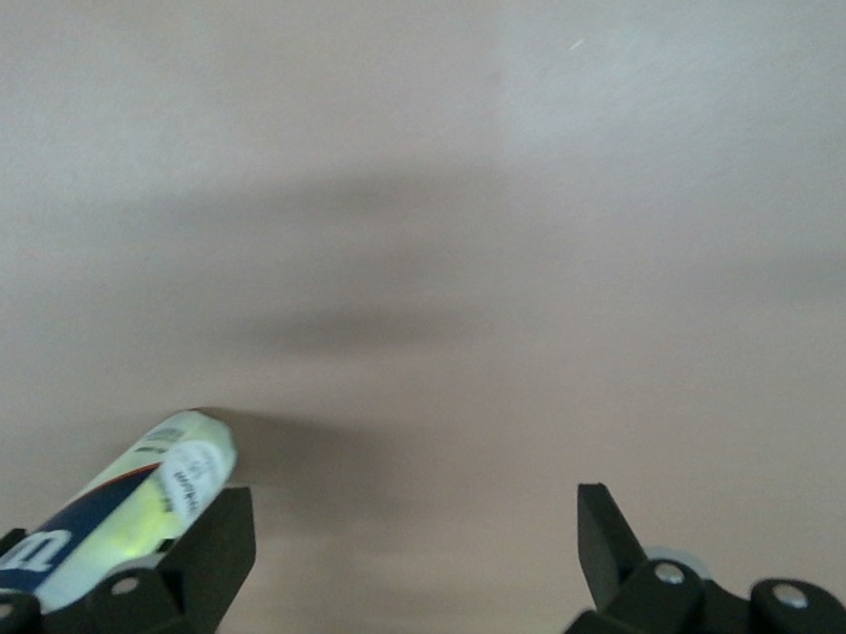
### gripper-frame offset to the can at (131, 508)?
0.197 m left; 0.101 m down; 0.184 m forward

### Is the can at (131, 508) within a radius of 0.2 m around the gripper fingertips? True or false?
false

